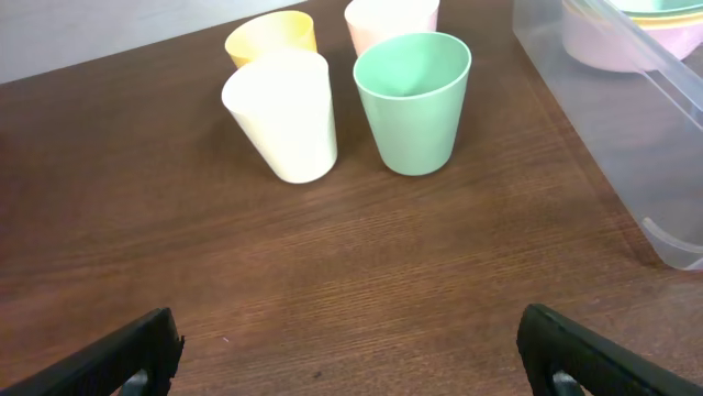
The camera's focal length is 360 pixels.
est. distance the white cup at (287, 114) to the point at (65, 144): 0.346 m.
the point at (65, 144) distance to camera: 0.415 m.
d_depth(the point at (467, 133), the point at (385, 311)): 0.082 m.
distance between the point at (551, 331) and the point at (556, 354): 0.005 m.
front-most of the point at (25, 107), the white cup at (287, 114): The white cup at (287, 114).
